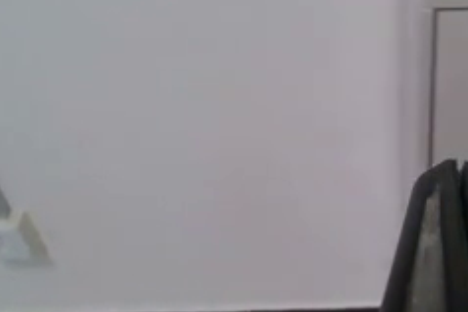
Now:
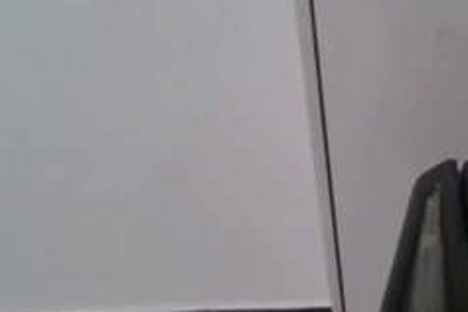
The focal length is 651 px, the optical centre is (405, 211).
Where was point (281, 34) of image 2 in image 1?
[355, 44]
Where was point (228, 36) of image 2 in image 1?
[304, 46]
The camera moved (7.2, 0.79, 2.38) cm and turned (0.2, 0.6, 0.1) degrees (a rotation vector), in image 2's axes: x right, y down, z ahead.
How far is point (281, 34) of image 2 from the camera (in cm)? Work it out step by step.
Match in image 1: (355, 44)
Lens distortion: small
Without the rotation = (355, 44) rotated by (-0.2, -0.6, -0.1) degrees = (348, 46)
Shift in x = 348 − 281 = 67 px
Pixels from centre = 348 − 405 = -57 px
Depth = (focal length × move right − pixels from centre × move ahead) ÷ shift = (651 × 7.2 − (-57) × 2.38) ÷ 67 = (4687.2 − (-135.66)) ÷ 67 = 4822.86 ÷ 67 = 72.0 cm
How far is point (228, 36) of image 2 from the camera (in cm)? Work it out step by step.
Match in image 1: (304, 46)
Lens distortion: small
Without the rotation = (304, 46) rotated by (-0.2, -0.6, -0.1) degrees = (297, 48)
Shift in x = 297 − 228 = 69 px
Pixels from centre = 297 − 405 = -108 px
Depth = (focal length × move right − pixels from centre × move ahead) ÷ shift = (651 × 7.2 − (-108) × 2.38) ÷ 69 = (4687.2 − (-257.04)) ÷ 69 = 4944.24 ÷ 69 = 71.7 cm
